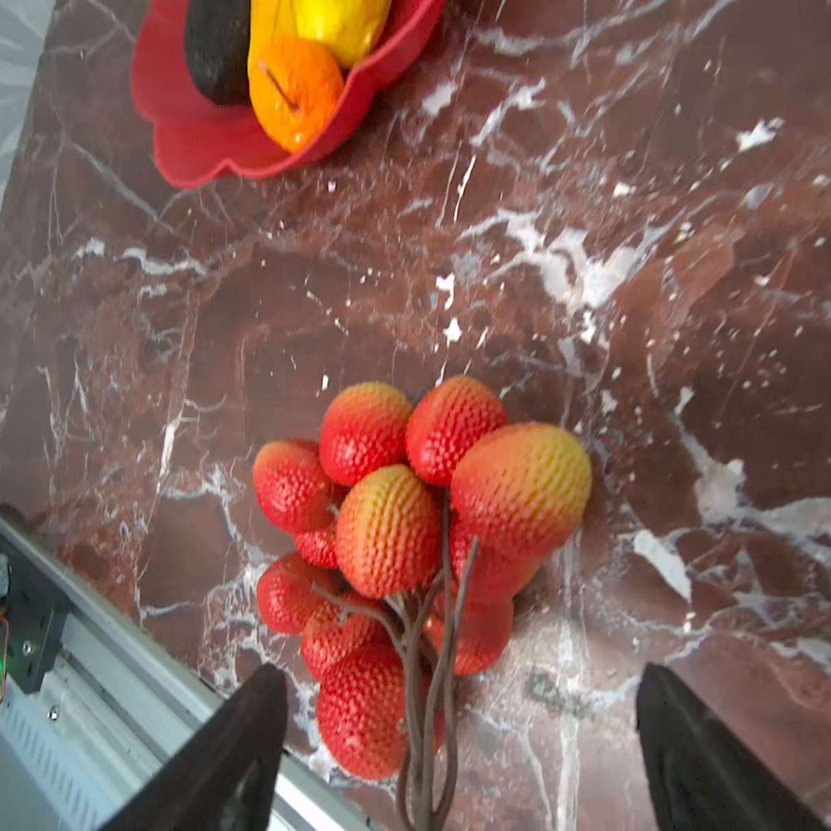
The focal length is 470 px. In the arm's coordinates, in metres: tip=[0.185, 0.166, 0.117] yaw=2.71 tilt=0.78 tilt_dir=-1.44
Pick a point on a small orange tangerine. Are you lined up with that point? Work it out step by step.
Small orange tangerine: pixel (296, 82)
Where the gripper would land if it went straight down: (580, 592)
Gap right in the picture ≈ -0.113 m
Gap up in the picture ≈ 0.226 m
Picture right, in the arm's axes = (cos(yaw), sin(yaw)) = (cos(2.71), sin(2.71)) = (-0.908, 0.418)
Picture up, in the arm's axes = (-sin(yaw), cos(yaw)) = (-0.418, -0.908)
Move = gap right × picture right + gap up × picture up = -0.113 × (-0.908, 0.418) + 0.226 × (-0.418, -0.908) = (0.008, -0.252) m
Goal = tip + move = (0.185, 0.166) + (0.008, -0.252) = (0.193, -0.086) m
Length of the move = √(0.008² + (-0.252)²) = 0.252 m
Lined up (within 0.02 m)? 0.252 ≥ 0.02, so no
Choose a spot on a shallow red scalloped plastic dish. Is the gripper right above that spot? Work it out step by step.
Shallow red scalloped plastic dish: pixel (212, 140)
Where the gripper would land if it went straight down: (580, 592)
Gap right in the picture ≈ -0.214 m
Gap up in the picture ≈ 0.252 m
Picture right, in the arm's axes = (cos(yaw), sin(yaw)) = (cos(2.71), sin(2.71)) = (-0.908, 0.418)
Picture up, in the arm's axes = (-sin(yaw), cos(yaw)) = (-0.418, -0.908)
Move = gap right × picture right + gap up × picture up = -0.214 × (-0.908, 0.418) + 0.252 × (-0.418, -0.908) = (0.089, -0.318) m
Goal = tip + move = (0.185, 0.166) + (0.089, -0.318) = (0.274, -0.152) m
Length of the move = √(0.089² + (-0.318)²) = 0.330 m
Lined up (within 0.02 m)? 0.330 ≥ 0.02, so no
